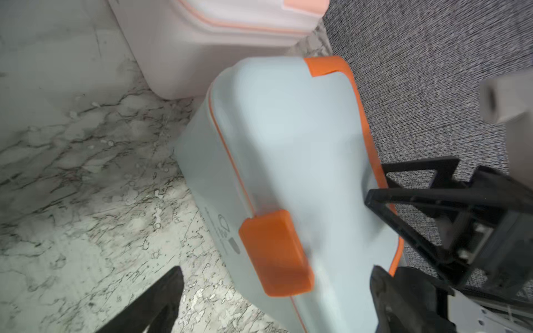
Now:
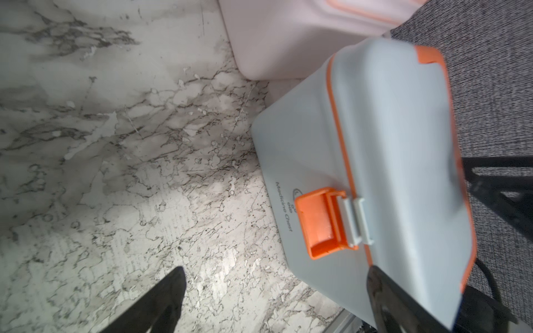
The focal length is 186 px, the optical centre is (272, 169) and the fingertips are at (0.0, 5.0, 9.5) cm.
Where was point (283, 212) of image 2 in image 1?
[218, 237]
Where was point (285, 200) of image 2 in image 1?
[215, 224]
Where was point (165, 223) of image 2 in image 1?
[66, 281]
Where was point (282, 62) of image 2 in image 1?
[194, 80]
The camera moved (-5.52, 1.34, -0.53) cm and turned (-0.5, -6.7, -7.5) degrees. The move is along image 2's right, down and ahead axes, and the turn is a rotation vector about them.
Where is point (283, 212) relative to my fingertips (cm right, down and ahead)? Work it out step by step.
In image 1: (218, 237)
Lens distortion: small
Corrected for the turn = (218, 237) rotated by (0.5, 6.7, 7.5) degrees = (233, 227)
Parallax in x = 233 - 283 = -50 px
Pixels from centre = 233 - 272 = -39 px
Depth = (focal length × move right - pixels from centre × move ahead) / parallax = (186 × (-5.52) - (-39) × (-0.53)) / (-50) = (-1026.72 - 20.67) / (-50) = -1047.39 / (-50) = 20.9 cm
Right of the camera ≈ 1.3 cm
Down from the camera ≈ 4.6 cm
Offset = (right, down, depth) - fingertips = (1.3, 4.6, 20.9) - (0.0, 5.0, 9.5) = (1.3, -0.4, 11.4) cm
Between the fingers? no
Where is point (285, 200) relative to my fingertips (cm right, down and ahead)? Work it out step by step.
In image 1: (215, 224)
Lens distortion: small
Corrected for the turn = (215, 224) rotated by (0.5, 6.7, 7.5) degrees = (232, 214)
Parallax in x = 232 - 285 = -53 px
Pixels from centre = 232 - 272 = -40 px
Depth = (focal length × move right - pixels from centre × move ahead) / parallax = (186 × (-5.52) - (-40) × (-0.53)) / (-53) = (-1026.72 - 21.2) / (-53) = -1047.92 / (-53) = 19.8 cm
Right of the camera ≈ 1.4 cm
Down from the camera ≈ 3.0 cm
Offset = (right, down, depth) - fingertips = (1.4, 3.0, 19.8) - (0.0, 5.0, 9.5) = (1.4, -2.0, 10.3) cm
Between the fingers? no
